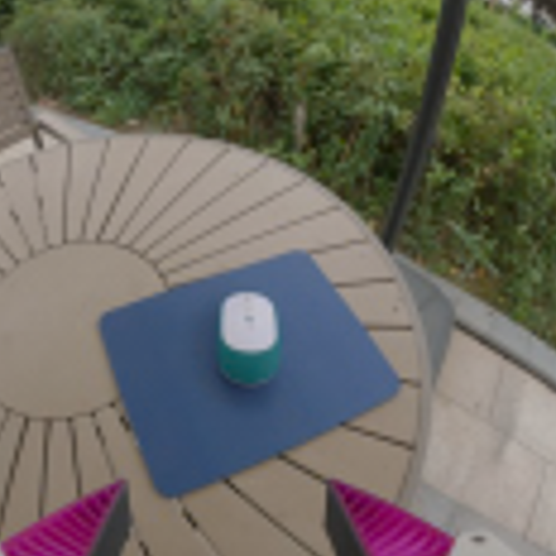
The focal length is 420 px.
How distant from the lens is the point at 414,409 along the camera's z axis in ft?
1.285

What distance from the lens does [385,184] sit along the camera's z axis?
154.3cm

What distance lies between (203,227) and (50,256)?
0.652ft

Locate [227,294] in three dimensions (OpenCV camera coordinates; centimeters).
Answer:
(-5.4, 1.8, 45.4)

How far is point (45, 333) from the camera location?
0.396 meters

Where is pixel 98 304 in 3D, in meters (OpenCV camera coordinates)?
(-0.196, 0.026, 0.430)

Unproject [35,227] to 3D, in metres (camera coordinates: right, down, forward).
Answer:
(-0.324, -0.077, 0.500)

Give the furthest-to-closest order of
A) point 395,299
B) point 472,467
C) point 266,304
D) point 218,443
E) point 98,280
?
1. point 472,467
2. point 395,299
3. point 98,280
4. point 266,304
5. point 218,443

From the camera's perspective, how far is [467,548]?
0.087 meters

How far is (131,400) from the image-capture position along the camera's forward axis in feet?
1.179

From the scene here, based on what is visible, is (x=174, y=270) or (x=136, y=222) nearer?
(x=174, y=270)

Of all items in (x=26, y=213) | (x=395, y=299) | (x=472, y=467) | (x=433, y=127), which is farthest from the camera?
(x=472, y=467)

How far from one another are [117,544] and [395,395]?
33.7 cm

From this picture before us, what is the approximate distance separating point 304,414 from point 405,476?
11.4 cm

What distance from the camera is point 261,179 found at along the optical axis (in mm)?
611

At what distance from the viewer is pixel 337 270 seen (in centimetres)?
50.3

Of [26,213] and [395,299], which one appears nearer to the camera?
[395,299]

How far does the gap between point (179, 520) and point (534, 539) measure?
1.297 metres

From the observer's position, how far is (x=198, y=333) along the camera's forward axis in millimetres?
417

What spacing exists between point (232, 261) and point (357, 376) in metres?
0.198

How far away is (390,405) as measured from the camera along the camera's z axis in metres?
0.393

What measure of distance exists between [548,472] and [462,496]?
40.7 cm

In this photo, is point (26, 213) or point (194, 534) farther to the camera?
point (26, 213)
